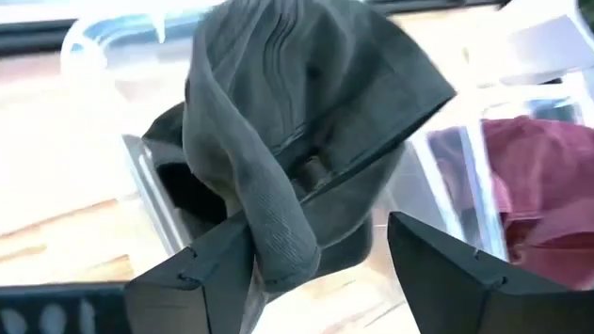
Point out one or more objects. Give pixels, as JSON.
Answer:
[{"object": "dark grey hat", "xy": [305, 120]}]

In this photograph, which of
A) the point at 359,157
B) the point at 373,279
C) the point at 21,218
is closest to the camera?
the point at 359,157

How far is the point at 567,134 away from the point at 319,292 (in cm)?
27.9

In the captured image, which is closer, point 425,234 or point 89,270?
point 425,234

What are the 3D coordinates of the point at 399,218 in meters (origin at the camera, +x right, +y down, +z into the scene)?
(0.033, 0.017, 0.098)

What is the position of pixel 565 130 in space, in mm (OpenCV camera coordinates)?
(241, -33, 270)

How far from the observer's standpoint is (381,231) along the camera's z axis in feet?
1.188

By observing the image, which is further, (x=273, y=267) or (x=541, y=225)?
(x=541, y=225)

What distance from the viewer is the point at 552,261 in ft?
1.014

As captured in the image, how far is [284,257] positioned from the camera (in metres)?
0.089

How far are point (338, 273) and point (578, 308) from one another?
12.23 inches

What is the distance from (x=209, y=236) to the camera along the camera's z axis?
82mm

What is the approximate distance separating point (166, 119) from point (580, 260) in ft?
1.298

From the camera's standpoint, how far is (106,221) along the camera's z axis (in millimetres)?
260

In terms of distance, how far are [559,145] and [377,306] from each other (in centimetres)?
24.5

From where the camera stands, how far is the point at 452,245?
0.256 ft

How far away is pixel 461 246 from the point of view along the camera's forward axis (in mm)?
77

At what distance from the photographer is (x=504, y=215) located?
0.264 m
